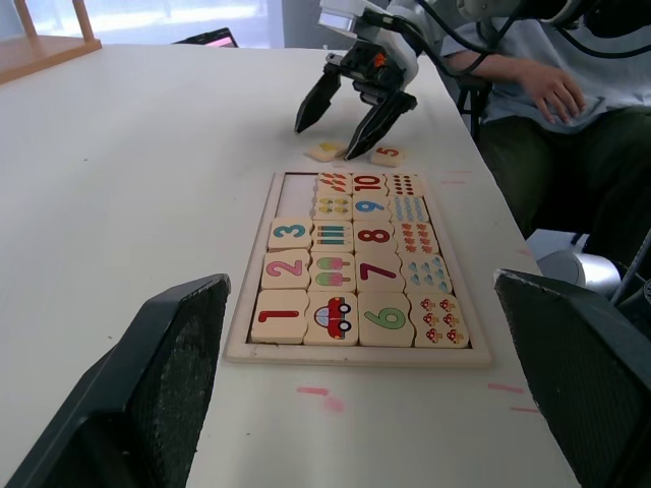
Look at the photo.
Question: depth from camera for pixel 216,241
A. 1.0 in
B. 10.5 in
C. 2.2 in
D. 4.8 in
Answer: B. 10.5 in

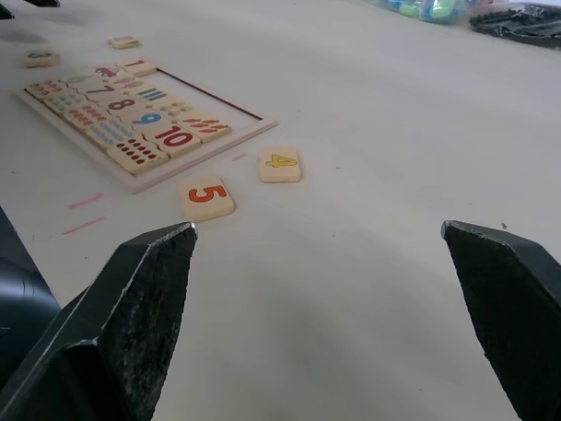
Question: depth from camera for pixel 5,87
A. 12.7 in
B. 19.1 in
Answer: A. 12.7 in

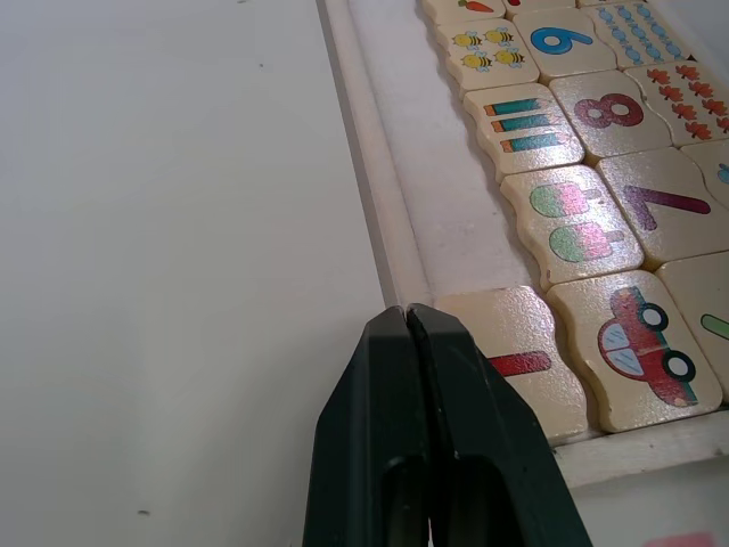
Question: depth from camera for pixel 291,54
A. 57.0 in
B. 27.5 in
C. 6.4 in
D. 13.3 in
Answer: C. 6.4 in

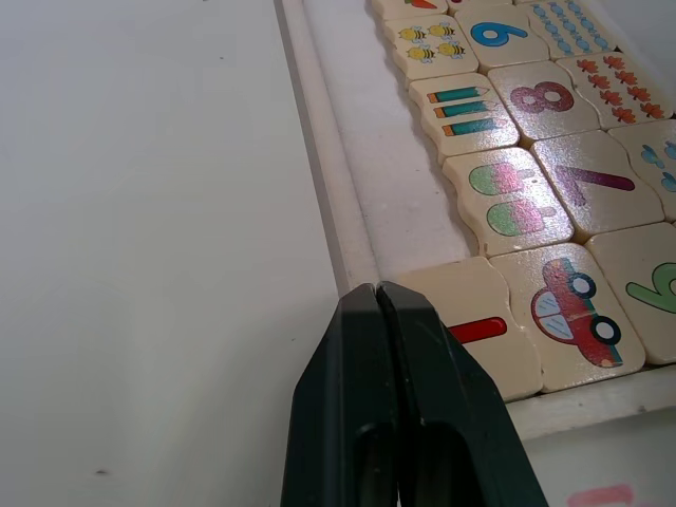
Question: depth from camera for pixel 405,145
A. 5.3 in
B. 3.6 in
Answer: A. 5.3 in

